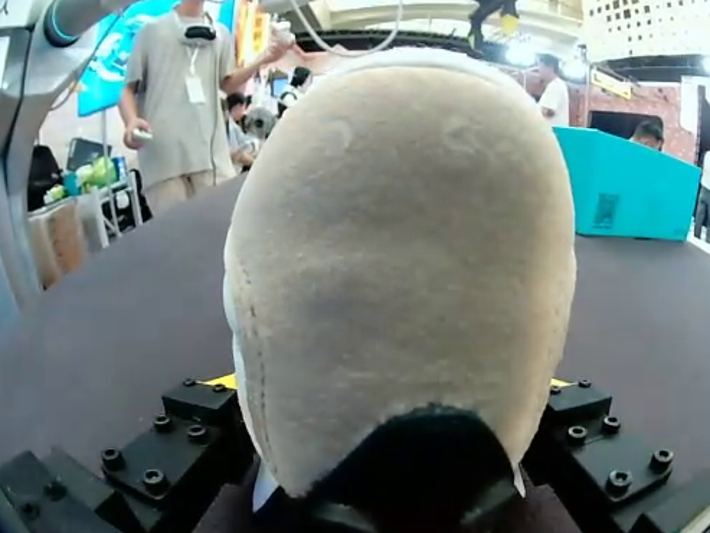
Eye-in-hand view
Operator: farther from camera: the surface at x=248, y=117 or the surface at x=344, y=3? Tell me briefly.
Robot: The surface at x=344, y=3 is farther.
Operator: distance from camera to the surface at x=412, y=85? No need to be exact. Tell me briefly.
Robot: About 4 centimeters.
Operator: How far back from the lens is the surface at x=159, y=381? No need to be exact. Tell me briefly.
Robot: Its depth is about 13 centimeters.
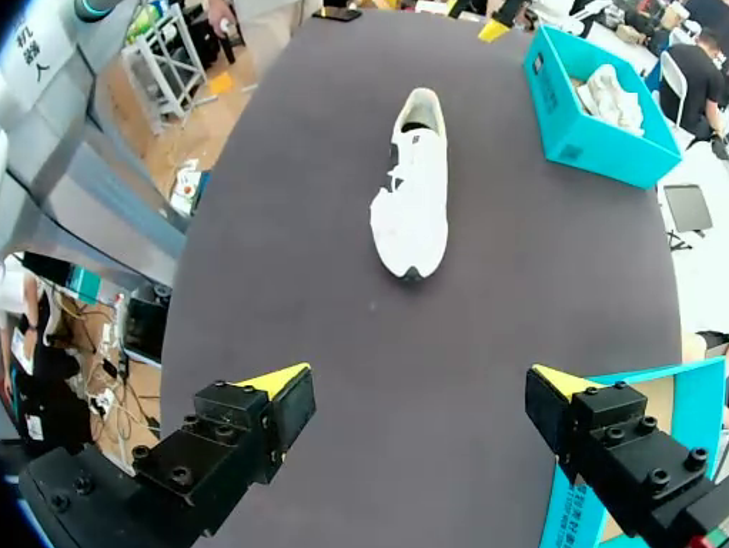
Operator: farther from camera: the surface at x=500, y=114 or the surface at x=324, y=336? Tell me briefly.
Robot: The surface at x=500, y=114 is farther.
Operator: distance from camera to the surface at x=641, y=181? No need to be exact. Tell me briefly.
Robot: About 42 centimeters.
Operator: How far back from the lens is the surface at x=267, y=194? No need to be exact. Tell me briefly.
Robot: Its depth is about 49 centimeters.
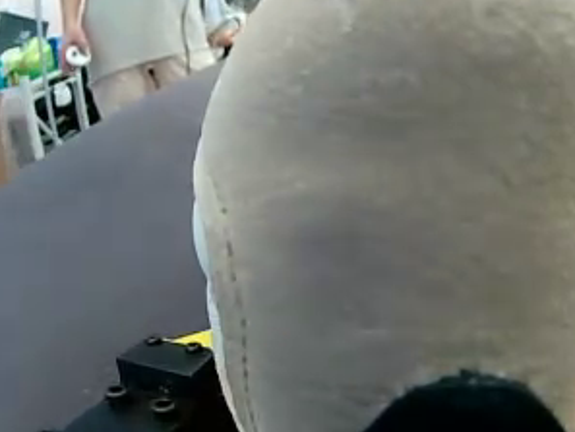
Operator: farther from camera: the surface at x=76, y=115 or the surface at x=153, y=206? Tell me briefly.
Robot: The surface at x=76, y=115 is farther.
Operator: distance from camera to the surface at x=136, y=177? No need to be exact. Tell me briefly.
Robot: About 30 centimeters.
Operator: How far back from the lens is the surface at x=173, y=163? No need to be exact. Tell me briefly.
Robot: Its depth is about 32 centimeters.
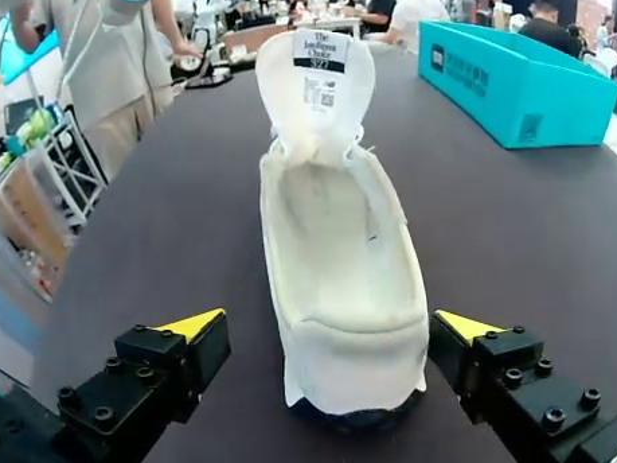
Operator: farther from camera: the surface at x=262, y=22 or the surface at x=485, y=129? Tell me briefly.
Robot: The surface at x=262, y=22 is farther.
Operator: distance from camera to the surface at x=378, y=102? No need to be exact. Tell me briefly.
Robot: About 46 centimeters.
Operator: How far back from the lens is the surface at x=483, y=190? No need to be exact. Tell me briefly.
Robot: Its depth is about 28 centimeters.
